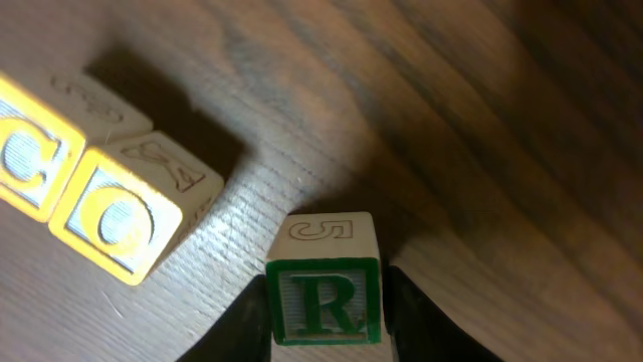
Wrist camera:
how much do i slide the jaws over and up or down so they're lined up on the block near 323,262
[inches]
right 0.1in, up 0.6in
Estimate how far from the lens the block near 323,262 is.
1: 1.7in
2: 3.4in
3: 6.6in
2
